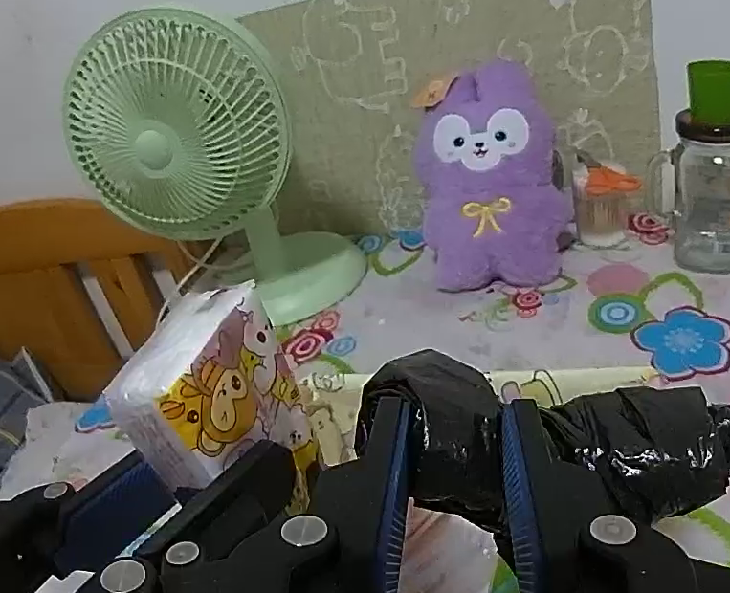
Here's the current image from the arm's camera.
distance from camera to the spot at pixel (411,459) (cm) = 11
shallower of the spot at pixel (401,441) and the spot at pixel (666,50) = spot at pixel (401,441)
viewer distance to the spot at pixel (506,451) (cm) = 11
the spot at pixel (505,83) distance to camera (cm) = 54
the spot at pixel (120,255)/the spot at pixel (622,6) farther from lens = spot at pixel (120,255)
the spot at pixel (506,451)–the spot at pixel (411,459) distance (cm) = 2
